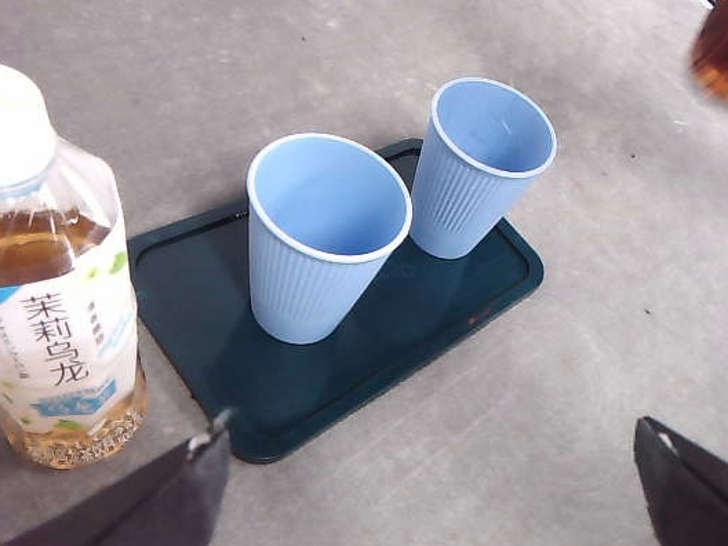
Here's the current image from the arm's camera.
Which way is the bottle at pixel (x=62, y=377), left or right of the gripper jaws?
Confirmed: left.
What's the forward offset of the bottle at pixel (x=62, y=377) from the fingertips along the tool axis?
The bottle at pixel (x=62, y=377): 10.4 centimetres.
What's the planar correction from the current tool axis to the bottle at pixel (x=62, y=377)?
Go 14.0 centimetres to the left and 4.2 centimetres down.
